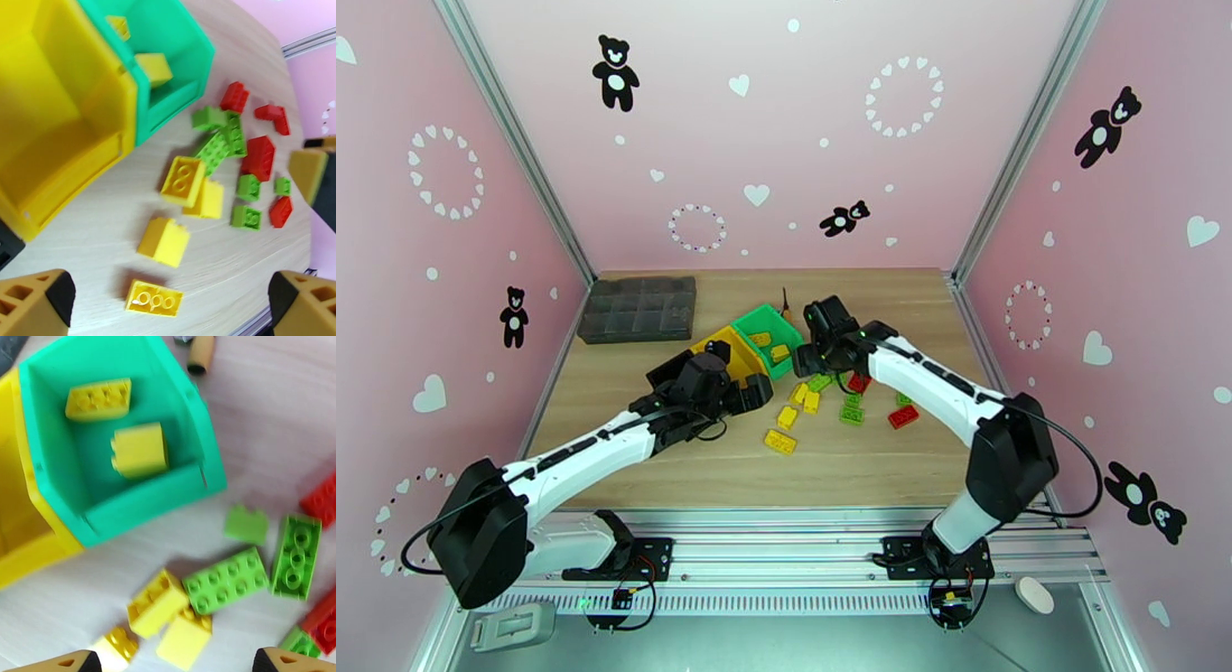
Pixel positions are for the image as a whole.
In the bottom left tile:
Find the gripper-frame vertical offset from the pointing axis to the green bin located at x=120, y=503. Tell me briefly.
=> Should be 1.6 cm up.
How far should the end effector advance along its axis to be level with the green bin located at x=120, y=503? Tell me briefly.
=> Roughly 12.0 cm.
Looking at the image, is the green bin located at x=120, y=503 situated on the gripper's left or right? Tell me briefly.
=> Confirmed: left.
